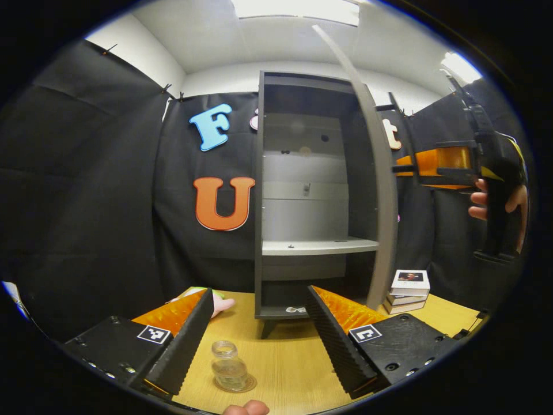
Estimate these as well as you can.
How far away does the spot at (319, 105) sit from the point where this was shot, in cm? about 62.8 cm
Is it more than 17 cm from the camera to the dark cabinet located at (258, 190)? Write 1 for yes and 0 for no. 1
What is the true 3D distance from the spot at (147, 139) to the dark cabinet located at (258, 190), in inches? about 31.5 in
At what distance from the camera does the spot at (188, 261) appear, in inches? about 32.5 in
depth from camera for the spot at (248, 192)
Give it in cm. about 84.9 cm
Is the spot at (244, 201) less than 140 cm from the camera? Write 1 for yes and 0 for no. 1
